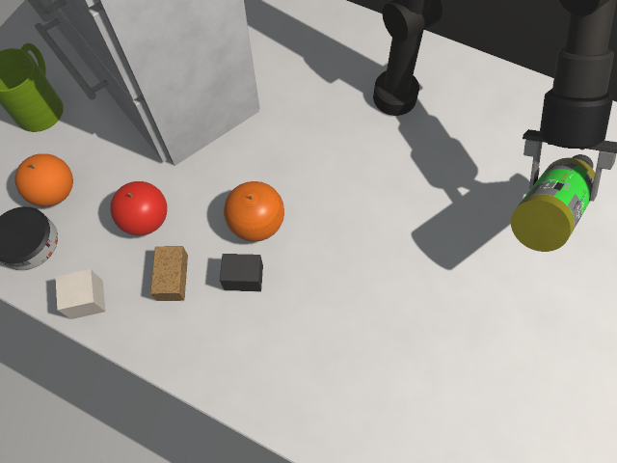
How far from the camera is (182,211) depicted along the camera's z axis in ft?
2.74

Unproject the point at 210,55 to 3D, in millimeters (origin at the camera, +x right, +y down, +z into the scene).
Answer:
(-124, -224, 732)

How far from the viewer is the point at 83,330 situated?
766 millimetres

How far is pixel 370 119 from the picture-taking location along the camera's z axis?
0.89 m

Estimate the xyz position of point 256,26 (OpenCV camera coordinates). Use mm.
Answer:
(-87, -346, 971)

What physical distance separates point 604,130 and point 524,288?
0.25 metres

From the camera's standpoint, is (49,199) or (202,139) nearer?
(49,199)

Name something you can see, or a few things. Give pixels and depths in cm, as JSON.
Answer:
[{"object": "bottle", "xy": [554, 204], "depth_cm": 60.5}]

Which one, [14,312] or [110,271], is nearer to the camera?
[110,271]

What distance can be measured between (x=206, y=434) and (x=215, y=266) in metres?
0.75

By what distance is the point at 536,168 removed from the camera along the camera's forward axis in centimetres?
68.8

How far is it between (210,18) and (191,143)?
0.21m

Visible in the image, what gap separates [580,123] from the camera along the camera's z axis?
0.61 m

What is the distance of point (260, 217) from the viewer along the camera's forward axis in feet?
2.47

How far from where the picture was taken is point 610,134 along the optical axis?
0.88m

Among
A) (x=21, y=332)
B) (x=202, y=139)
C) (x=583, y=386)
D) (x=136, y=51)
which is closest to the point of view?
(x=136, y=51)

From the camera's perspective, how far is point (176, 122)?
0.79 m

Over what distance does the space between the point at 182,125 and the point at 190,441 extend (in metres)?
0.89
